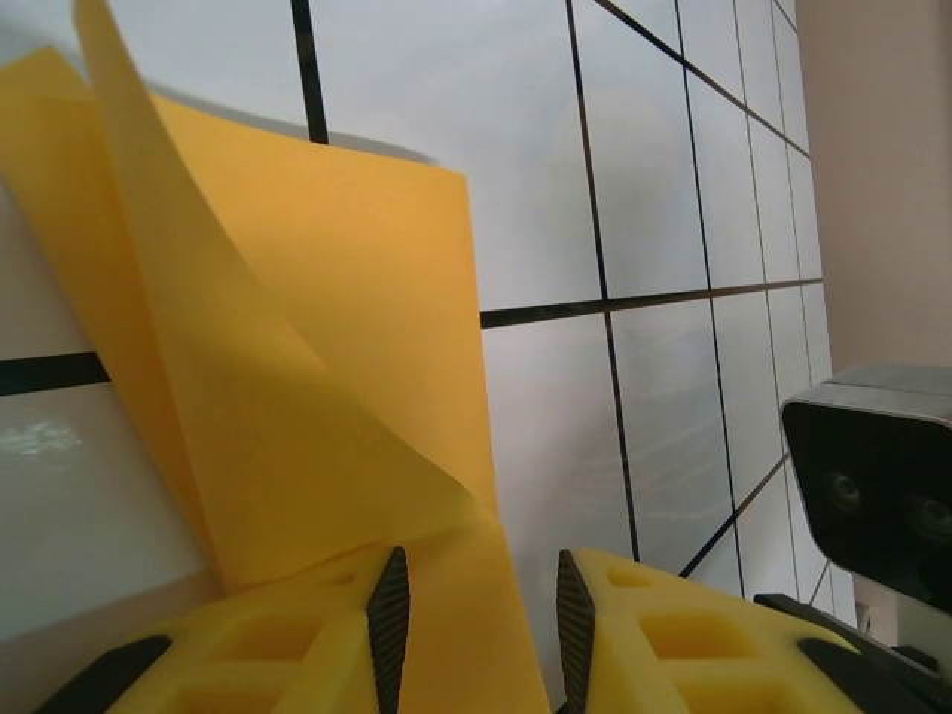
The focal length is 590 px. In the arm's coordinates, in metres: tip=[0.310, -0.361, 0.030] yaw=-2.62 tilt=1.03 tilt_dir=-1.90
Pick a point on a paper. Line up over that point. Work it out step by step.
Paper: at (298, 371)
Going straight down, the gripper lands at: (414, 563)
Error right in the image ≈ -0.027 m
Error up in the image ≈ 0.032 m
Image right, in the arm's axes = (cos(yaw), sin(yaw)) = (cos(-2.62), sin(-2.62)) = (-0.867, -0.498)
Image up, in the arm's axes = (-sin(yaw), cos(yaw)) = (0.498, -0.867)
Move = error right × image right + error up × image up = -0.027 × (-0.867, -0.498) + 0.032 × (0.498, -0.867) = (0.039, -0.014) m
New position = tip + move = (0.310, -0.361) + (0.039, -0.014) = (0.349, -0.375) m
Length of the move = √(0.039² + (-0.014)²) = 0.041 m
Lined up before moving (within 0.02 m)? 0.041 ≥ 0.02, so no
